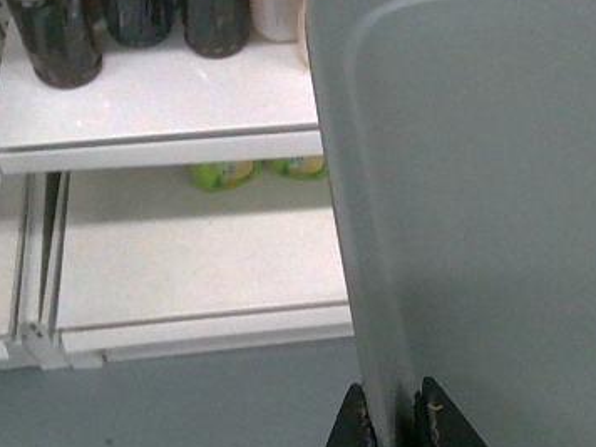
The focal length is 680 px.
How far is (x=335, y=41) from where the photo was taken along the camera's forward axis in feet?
0.453

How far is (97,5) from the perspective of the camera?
0.658m

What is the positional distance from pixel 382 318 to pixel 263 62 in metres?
0.606

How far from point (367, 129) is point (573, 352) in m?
0.057

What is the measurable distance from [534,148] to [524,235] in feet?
0.069

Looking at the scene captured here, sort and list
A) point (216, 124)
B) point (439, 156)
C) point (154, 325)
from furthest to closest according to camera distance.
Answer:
1. point (154, 325)
2. point (216, 124)
3. point (439, 156)

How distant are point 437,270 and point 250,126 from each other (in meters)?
0.535

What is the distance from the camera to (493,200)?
0.123 metres

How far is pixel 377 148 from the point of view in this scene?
13.1 cm

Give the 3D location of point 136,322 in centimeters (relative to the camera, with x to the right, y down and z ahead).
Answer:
(-19.4, 11.9, 81.5)

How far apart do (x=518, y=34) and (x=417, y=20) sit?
0.022 metres

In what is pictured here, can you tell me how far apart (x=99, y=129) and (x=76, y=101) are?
0.146ft

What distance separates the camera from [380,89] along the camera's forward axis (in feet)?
0.454

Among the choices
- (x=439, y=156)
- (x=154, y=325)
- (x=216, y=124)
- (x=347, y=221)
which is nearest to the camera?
(x=347, y=221)

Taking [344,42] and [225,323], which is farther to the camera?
[225,323]

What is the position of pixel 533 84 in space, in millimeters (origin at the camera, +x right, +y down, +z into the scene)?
(48, -29, 139)

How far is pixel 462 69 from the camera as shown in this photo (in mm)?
140

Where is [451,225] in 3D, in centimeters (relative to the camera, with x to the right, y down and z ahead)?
(2.7, 0.0, 12.0)

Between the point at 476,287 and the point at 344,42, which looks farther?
the point at 344,42

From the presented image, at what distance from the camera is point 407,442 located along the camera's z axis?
0.087 metres

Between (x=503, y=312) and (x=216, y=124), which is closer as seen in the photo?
(x=503, y=312)

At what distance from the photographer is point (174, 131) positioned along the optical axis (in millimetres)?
635

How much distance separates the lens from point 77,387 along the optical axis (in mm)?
944
